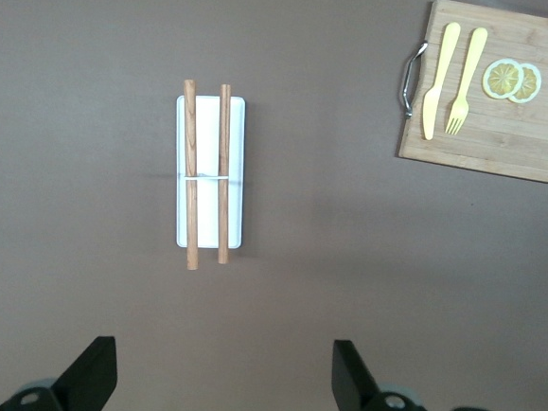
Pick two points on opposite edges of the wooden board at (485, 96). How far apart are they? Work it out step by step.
Physical size ≈ 24.1 cm
Endpoints: (473, 168), (500, 11)
Size in pixels = sqrt((500 - 473)^2 + (168 - 11)^2) = 159 px
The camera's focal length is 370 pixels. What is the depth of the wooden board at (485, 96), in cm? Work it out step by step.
Depth = focal length * physical size / size in pixels = 370 * 24.1 / 159 = 56.1 cm
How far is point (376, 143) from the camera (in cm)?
59.4
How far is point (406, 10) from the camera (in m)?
0.56
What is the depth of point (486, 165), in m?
0.59
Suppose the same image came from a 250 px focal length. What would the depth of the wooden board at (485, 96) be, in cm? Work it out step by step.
Depth = focal length * physical size / size in pixels = 250 * 24.1 / 159 = 37.9 cm
